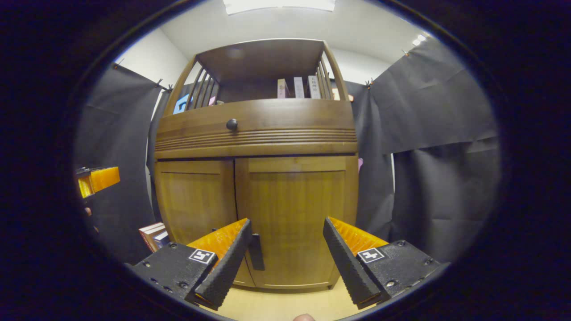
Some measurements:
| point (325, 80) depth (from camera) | 19.9 in. |
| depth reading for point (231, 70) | 23.0 in. |
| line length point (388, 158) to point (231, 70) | 49.6 in. |
